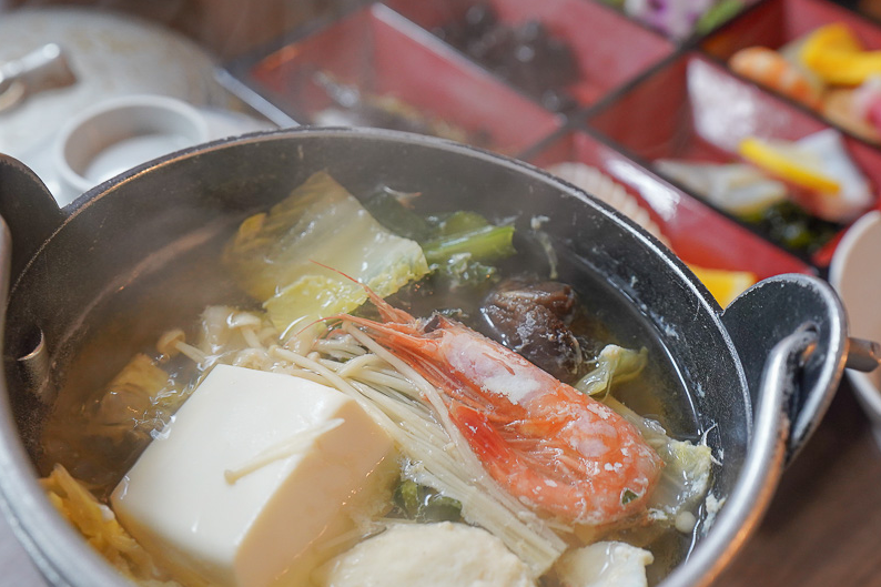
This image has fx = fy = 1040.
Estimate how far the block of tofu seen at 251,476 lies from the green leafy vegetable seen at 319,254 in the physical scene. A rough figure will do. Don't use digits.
Seven centimetres.

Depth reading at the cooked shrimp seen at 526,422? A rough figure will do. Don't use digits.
Twenty-four centimetres.

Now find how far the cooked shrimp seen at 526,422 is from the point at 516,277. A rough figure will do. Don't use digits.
Four centimetres.

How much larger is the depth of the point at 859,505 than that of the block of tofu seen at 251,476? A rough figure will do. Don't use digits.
Twelve centimetres.

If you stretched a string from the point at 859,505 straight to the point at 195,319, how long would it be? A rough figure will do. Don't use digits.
Twenty-one centimetres.

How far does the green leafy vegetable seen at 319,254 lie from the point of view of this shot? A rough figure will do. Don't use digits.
Twenty-six centimetres.

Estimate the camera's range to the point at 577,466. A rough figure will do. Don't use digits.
Twenty-three centimetres.

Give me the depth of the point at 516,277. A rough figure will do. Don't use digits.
Twenty-six centimetres.

